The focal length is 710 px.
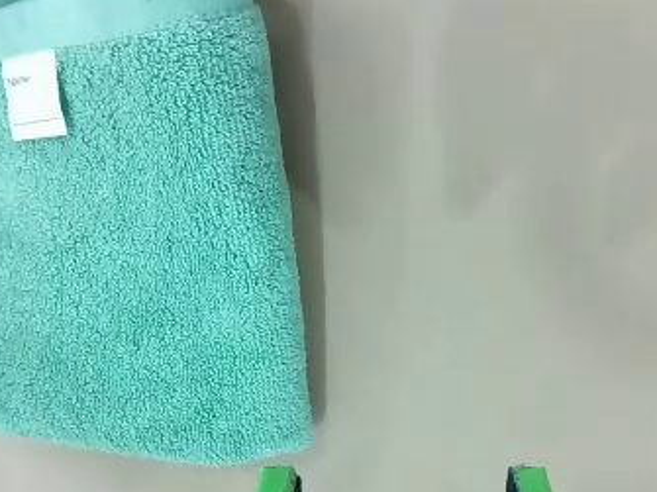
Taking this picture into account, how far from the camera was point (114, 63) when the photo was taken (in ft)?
0.712

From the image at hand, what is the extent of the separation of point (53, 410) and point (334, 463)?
0.114 m

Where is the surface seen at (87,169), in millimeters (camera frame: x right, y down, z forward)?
(-84, -28, 237)

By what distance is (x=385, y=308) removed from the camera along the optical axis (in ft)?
0.792

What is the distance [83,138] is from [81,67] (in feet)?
0.081

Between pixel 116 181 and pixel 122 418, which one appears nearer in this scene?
pixel 116 181

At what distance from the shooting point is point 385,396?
251 mm

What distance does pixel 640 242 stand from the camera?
20.6 centimetres

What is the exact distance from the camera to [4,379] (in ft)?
0.866

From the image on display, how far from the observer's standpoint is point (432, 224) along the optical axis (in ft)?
0.746

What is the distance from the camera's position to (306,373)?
0.802 feet

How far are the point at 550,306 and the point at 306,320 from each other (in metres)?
0.086

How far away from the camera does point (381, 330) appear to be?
24.4cm

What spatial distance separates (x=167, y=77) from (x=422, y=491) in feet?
0.574

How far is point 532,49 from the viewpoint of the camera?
0.660ft

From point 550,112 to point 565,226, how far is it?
3.6cm

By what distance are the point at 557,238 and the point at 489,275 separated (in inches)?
1.01

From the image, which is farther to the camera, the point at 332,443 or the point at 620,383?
the point at 332,443

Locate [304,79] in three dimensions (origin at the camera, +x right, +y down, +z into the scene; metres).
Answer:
(-0.008, -0.054, 0.228)

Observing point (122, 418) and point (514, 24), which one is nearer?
point (514, 24)

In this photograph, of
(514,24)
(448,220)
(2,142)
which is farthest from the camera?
(2,142)

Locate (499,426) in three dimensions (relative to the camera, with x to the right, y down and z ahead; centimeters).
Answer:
(6.0, 6.3, 24.0)

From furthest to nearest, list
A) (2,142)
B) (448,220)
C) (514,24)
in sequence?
(2,142) > (448,220) > (514,24)
